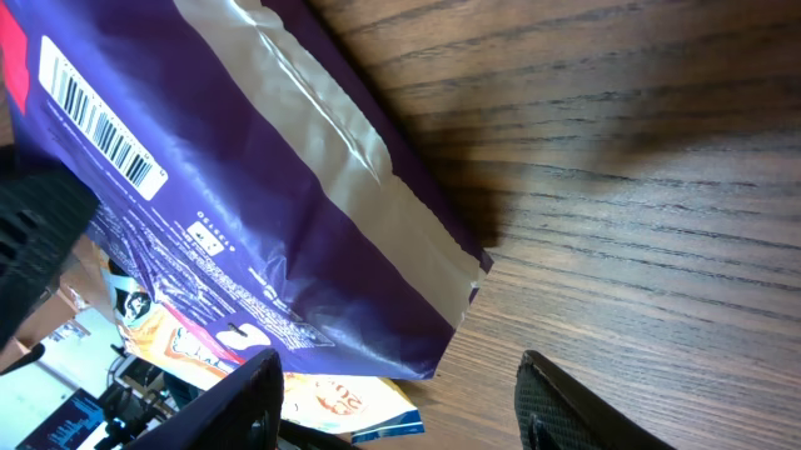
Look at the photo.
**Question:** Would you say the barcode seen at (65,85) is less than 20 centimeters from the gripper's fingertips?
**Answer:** yes

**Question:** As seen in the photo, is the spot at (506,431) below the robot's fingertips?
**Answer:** yes

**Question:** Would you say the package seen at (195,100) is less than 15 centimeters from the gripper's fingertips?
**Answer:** yes

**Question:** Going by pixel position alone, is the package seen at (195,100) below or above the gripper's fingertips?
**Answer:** above

